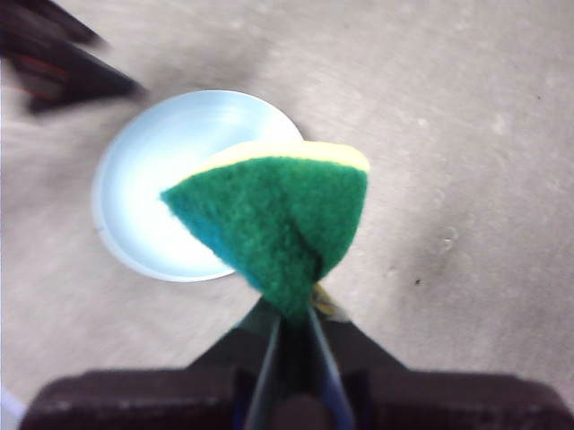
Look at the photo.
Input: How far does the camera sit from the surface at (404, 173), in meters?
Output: 0.398 m.
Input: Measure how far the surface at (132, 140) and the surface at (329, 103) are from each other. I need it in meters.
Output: It comes to 0.210 m.
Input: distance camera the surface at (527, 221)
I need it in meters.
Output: Estimated at 0.369 m.
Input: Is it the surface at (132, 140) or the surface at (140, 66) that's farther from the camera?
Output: The surface at (140, 66) is further.
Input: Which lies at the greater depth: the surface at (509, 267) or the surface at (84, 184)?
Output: I'd go with the surface at (84, 184).
